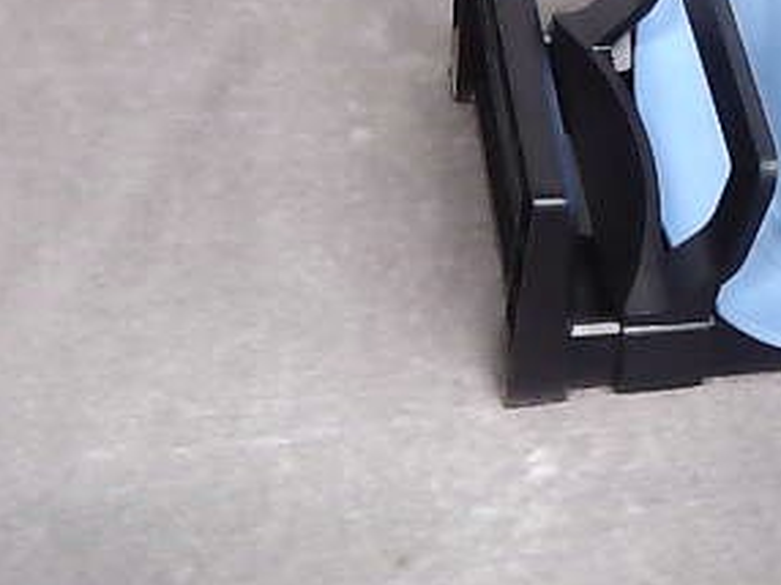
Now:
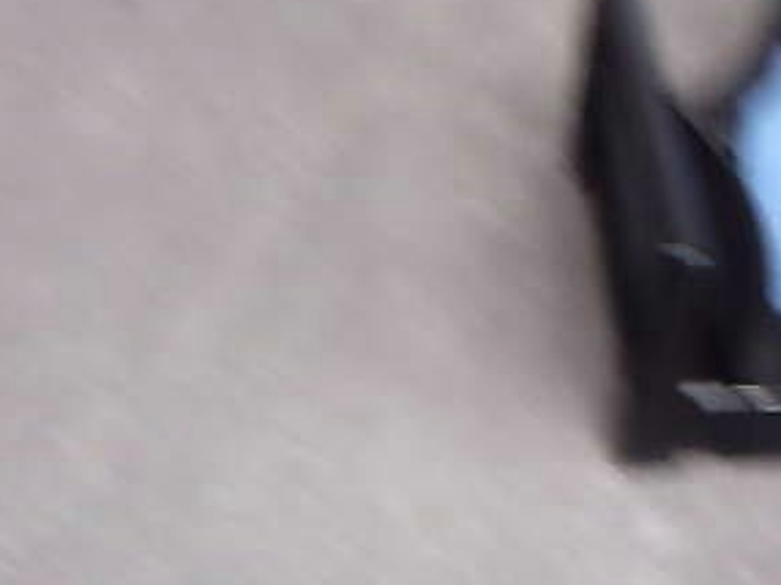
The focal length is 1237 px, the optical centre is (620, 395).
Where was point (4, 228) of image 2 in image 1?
out of view
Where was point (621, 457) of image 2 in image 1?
[508, 392]
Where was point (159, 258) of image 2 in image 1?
[25, 204]
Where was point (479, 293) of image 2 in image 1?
[360, 227]
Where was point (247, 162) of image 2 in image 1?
[115, 96]
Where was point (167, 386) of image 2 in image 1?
[37, 340]
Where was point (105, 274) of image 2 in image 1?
out of view
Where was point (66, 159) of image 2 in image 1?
out of view
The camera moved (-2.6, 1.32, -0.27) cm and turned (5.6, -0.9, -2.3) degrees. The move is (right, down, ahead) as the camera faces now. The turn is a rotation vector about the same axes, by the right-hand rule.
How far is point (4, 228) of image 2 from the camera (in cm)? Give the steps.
In image 1: out of view, so can't triangulate
Depth ~ 34.7 cm
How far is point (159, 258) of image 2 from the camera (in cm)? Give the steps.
In image 1: (25, 204)
Lens distortion: small
Without the rotation = (25, 204) rotated by (-5.6, 0.9, 2.3) degrees = (61, 304)
Shift in x = 61 - 159 = -98 px
Pixels from centre = 61 - 620 = -559 px
Depth = (focal length * move right - pixels from centre * move ahead) / shift = (1237 * (-2.6) - (-559) * (-0.27)) / (-98) = (-3216.2 - 150.93) / (-98) = -3367.13 / (-98) = 34.4 cm
